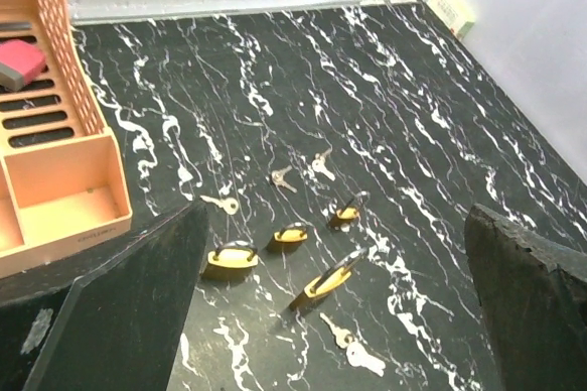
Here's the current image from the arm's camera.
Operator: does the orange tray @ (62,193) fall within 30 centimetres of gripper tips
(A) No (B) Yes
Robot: A
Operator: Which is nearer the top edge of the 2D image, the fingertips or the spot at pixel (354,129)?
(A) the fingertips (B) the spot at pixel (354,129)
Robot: B
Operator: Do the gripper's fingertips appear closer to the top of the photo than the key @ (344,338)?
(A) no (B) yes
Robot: B
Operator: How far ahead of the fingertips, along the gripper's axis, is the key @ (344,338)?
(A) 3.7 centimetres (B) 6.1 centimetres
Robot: B
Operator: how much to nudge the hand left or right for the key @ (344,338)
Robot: 0.9 centimetres to the right
